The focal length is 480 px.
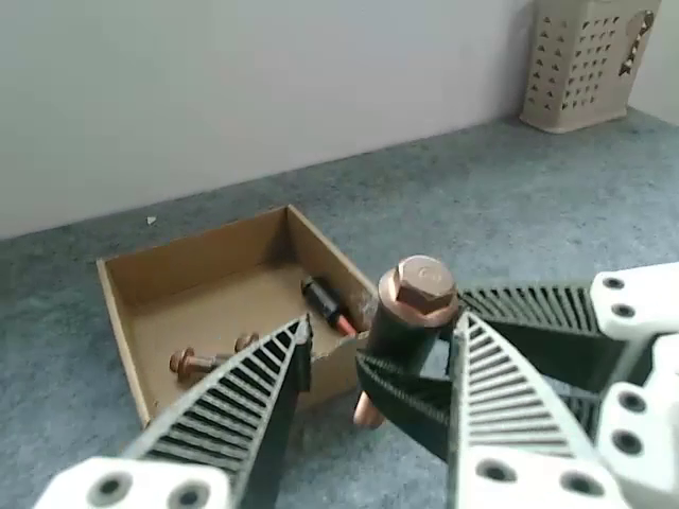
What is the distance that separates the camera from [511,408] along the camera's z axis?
0.290 feet

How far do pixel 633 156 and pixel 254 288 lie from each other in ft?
1.571

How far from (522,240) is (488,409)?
37.6 cm

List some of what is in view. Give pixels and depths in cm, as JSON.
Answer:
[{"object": "black sleeve", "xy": [402, 333], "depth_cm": 12.6}]

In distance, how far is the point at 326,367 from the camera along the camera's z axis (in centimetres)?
27.3

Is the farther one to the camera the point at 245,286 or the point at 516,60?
the point at 516,60

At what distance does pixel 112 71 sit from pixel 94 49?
0.022 metres

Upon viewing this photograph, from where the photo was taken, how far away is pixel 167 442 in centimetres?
8.5

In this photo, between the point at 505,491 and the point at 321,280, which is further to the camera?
the point at 321,280

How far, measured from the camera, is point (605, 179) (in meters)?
0.525

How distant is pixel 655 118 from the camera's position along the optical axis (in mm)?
665

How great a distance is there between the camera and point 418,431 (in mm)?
127

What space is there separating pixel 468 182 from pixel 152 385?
0.375m

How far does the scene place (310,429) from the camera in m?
0.286

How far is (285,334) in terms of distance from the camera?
0.402 ft

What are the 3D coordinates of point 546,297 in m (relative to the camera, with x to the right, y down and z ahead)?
(0.063, 0.013, 0.145)

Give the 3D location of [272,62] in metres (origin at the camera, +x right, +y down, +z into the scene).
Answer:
(-0.066, -0.192, 0.479)

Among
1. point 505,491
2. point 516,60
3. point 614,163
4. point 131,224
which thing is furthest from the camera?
point 516,60
